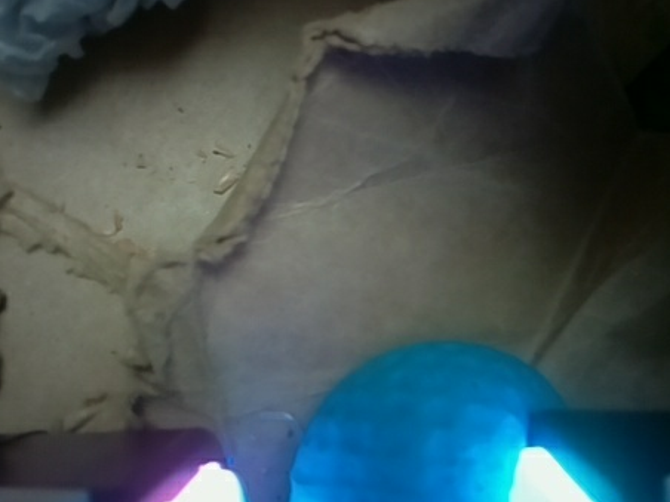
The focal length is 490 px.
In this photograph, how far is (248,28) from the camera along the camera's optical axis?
0.238ft

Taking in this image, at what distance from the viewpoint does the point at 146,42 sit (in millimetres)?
69

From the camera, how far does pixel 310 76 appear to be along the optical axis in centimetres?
6.2

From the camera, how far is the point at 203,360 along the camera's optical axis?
0.063m

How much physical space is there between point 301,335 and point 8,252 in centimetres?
4.0

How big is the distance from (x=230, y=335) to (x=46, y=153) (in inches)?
1.36

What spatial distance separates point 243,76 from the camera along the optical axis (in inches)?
2.85

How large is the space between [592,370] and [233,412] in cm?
5.3

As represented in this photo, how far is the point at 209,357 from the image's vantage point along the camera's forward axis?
0.064 meters

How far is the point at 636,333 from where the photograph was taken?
0.229 ft

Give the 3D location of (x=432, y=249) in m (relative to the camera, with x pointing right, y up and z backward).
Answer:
(0.014, 0.000, -0.071)

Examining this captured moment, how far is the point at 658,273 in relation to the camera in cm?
7.1

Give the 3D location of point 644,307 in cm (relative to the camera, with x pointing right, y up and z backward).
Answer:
(4.7, -0.8, -7.0)

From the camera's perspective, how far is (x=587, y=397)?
0.070 meters

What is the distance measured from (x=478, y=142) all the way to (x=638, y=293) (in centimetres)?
3.4

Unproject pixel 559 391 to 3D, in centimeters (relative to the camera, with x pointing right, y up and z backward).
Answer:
(3.4, -2.1, -7.1)

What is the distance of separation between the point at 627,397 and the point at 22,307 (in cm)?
8.6
